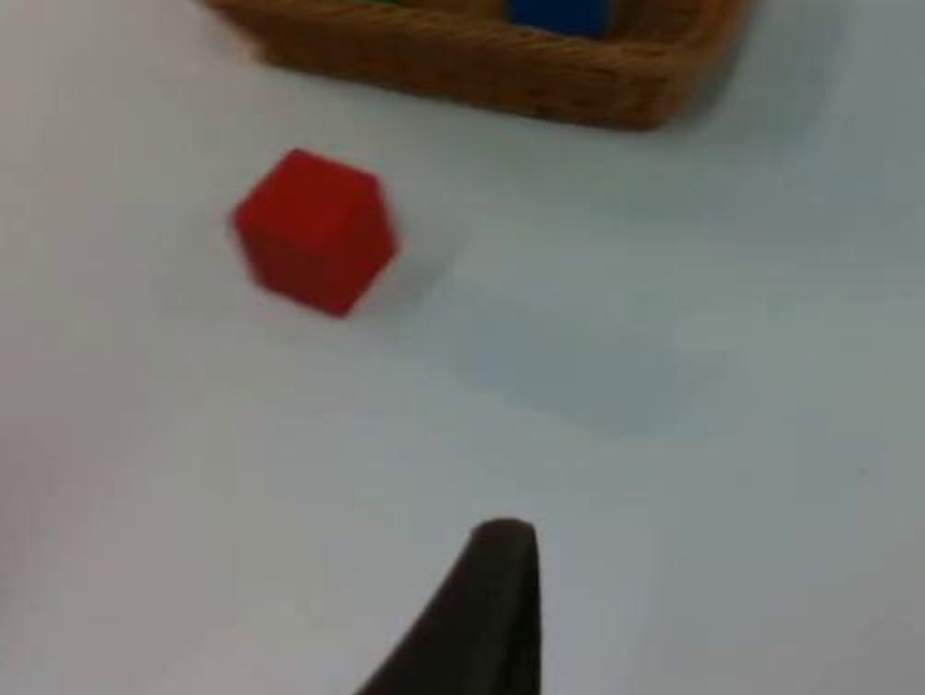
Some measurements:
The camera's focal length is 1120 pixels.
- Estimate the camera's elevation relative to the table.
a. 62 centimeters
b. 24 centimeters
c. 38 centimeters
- c. 38 centimeters
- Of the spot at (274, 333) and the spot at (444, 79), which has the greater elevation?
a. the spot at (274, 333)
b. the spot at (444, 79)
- b. the spot at (444, 79)
